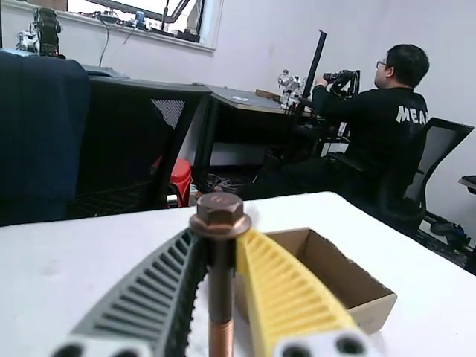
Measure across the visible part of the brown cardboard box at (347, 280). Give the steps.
Actual size: about 14.9 cm
Opposite edges: (297, 230), (386, 319)
Size in the image = sqrt((386 - 297)^2 + (319 - 230)^2) = 126 px
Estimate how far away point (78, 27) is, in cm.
195.4
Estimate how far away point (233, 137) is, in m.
2.113
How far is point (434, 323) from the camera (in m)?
0.424
